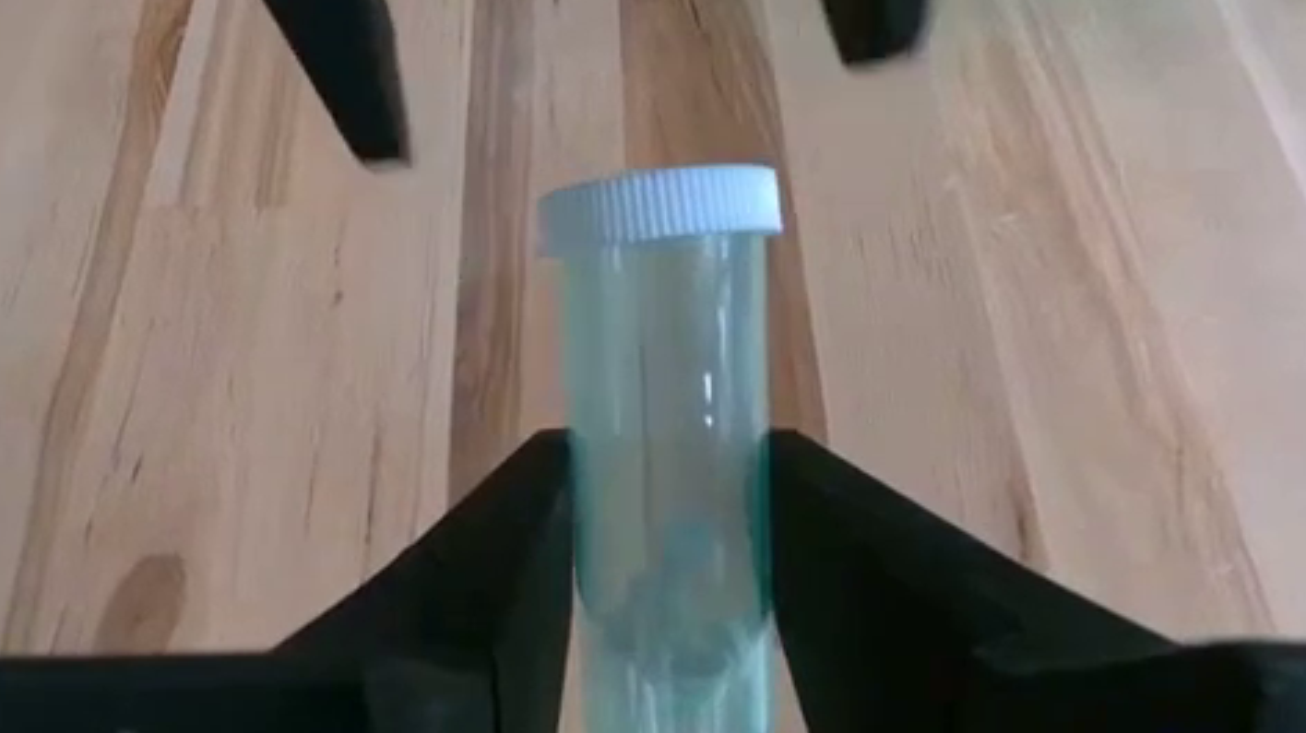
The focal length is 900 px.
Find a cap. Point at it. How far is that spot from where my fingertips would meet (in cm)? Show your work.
Where the fingertips would meet: pixel (680, 465), depth ≈ 10.9 cm
Cap: pixel (670, 203), depth ≈ 9.0 cm
Ahead = object depth − fingertip depth = 9.0 − 10.9 = -1.9 cm
Right of the fingertips ≈ -0.3 cm
Down from the fingertips ≈ -3.0 cm
Total distance = √(ahead² + right² + down²) = √((-1.9)² + (-0.3)² + (-3.0)²) = 3.6 cm
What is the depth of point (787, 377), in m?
0.209
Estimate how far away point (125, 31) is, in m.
0.263
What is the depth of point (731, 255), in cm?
9.3
